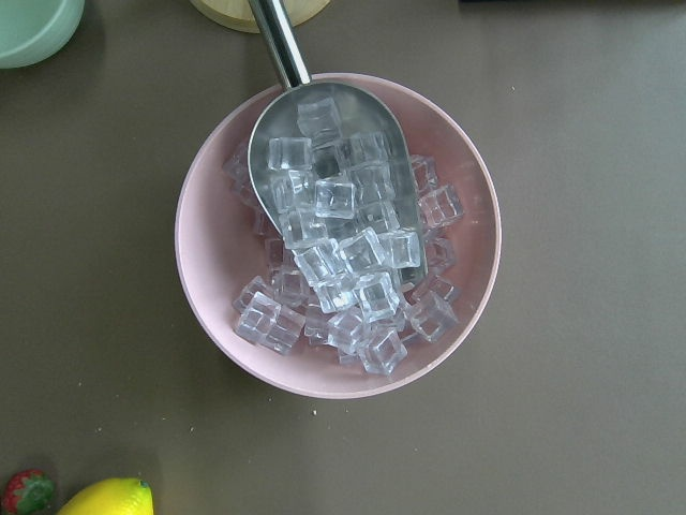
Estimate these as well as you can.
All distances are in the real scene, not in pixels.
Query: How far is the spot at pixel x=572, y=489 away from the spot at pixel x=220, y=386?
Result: 287 mm.
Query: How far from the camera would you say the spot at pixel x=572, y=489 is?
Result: 384 mm.
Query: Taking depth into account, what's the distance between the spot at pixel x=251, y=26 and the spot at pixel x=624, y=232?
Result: 343 mm.
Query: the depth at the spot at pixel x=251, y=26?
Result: 404 mm.
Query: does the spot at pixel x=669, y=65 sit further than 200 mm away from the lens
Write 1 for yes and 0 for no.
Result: 1
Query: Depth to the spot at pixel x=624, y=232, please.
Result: 394 mm.
